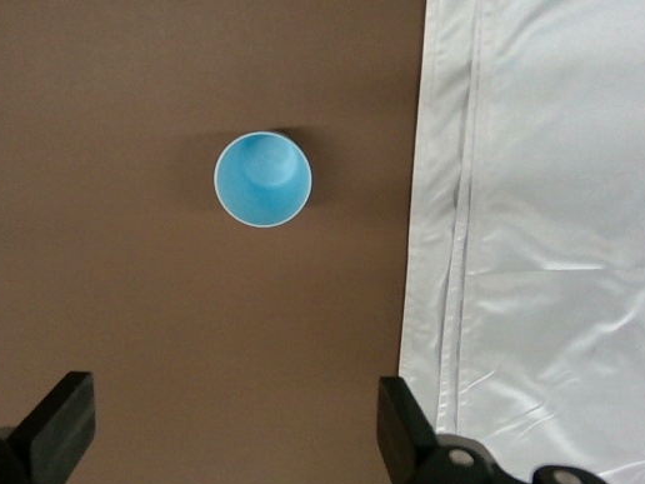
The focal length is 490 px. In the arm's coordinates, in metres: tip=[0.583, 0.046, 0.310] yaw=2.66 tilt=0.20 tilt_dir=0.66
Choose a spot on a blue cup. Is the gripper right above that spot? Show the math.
Blue cup: at (261, 179)
Where the gripper would land: (282, 201)
Gap right in the image ≈ -0.021 m
Gap up in the image ≈ 0.013 m
Image right, in the arm's axes = (cos(yaw), sin(yaw)) = (cos(2.66), sin(2.66)) = (-0.886, 0.463)
Image up, in the arm's axes = (-sin(yaw), cos(yaw)) = (-0.463, -0.886)
Move = gap right * image right + gap up * image up = -0.021 * (-0.886, 0.463) + 0.013 * (-0.463, -0.886) = (0.013, -0.021) m
New position = tip + move = (0.583, 0.046) + (0.013, -0.021) = (0.596, 0.025) m
Distance to move = sqrt(0.013^2 + (-0.021)^2) = 0.025 m
Lined up (within 0.02 m)? 0.025 >= 0.02, so no
